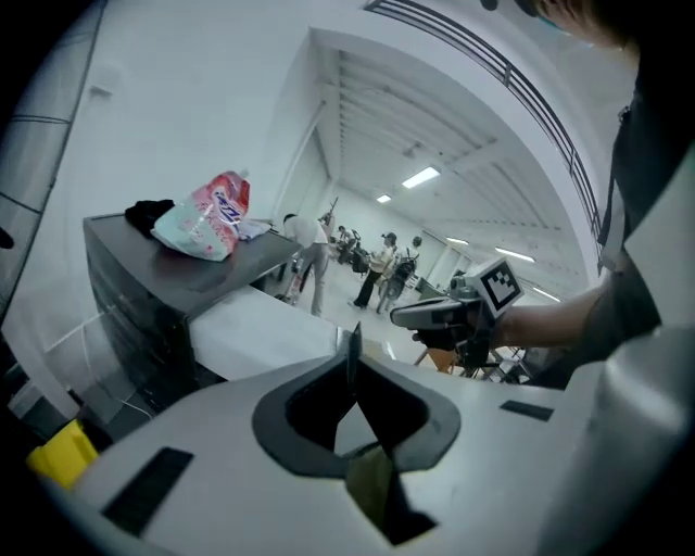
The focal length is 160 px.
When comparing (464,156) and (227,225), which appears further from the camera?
(464,156)

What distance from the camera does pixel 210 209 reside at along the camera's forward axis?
10.13 inches

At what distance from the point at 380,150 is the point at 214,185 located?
330.7cm

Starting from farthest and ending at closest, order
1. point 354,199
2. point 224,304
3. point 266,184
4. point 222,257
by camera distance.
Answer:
point 354,199 → point 266,184 → point 222,257 → point 224,304

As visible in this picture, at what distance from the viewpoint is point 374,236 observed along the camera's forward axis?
176.62 inches

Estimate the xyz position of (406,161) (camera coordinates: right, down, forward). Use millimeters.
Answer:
(1019, -2122, 2574)

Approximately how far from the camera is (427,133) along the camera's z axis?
1.61 m

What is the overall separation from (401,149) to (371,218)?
7.439 ft

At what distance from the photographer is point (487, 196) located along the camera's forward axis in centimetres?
217.3

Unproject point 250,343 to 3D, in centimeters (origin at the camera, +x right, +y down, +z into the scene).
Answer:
(-15.0, 10.0, 21.2)

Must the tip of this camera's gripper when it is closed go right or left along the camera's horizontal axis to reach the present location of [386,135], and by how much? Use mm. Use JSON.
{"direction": "right", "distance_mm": 538}

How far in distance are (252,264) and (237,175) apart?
0.24 meters

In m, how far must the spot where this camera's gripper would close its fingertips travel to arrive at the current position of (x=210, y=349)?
0.22

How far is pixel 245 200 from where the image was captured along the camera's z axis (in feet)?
1.35

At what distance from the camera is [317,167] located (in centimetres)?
332.0

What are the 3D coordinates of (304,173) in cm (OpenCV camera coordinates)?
(-88.1, -195.7, 274.8)

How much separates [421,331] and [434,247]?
4.82 m

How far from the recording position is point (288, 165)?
1.73 metres

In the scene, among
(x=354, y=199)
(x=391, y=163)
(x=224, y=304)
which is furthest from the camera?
(x=354, y=199)

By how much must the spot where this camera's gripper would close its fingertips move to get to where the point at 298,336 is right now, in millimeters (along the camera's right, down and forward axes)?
(-105, 56, 173)

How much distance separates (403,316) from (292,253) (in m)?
0.44

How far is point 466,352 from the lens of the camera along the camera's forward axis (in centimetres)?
19.7

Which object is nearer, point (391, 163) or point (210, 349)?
point (210, 349)

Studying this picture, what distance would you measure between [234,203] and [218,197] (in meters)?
0.09

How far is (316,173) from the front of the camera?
11.291 feet

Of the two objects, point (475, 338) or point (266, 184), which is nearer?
point (475, 338)

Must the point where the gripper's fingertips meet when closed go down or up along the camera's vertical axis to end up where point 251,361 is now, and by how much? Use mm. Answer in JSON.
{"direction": "down", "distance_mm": 65}
